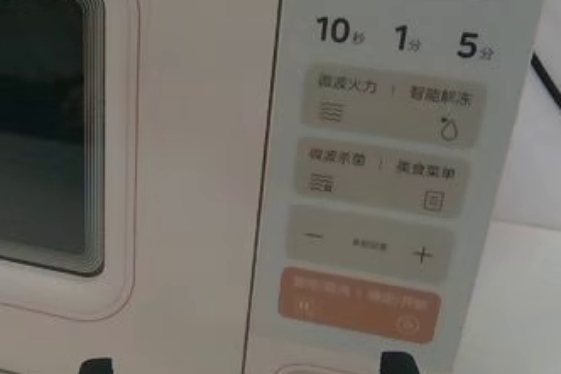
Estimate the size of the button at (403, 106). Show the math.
Actual size ≈ 5.6 cm
Opposite edges: (304, 92), (480, 117)
Size in pixels = √((480 − 304)² + (117 − 92)²) = 178 px
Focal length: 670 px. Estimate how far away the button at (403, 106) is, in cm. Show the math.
Distance from the camera = focal length × actual size / size in pixels = 670 × 5.6 / 178 = 21.1 cm
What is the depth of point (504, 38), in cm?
20.1
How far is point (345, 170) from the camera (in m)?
0.228
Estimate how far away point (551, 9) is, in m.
0.450
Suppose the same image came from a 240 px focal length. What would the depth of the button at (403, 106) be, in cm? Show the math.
Distance from the camera = focal length × actual size / size in pixels = 240 × 5.6 / 178 = 7.6 cm
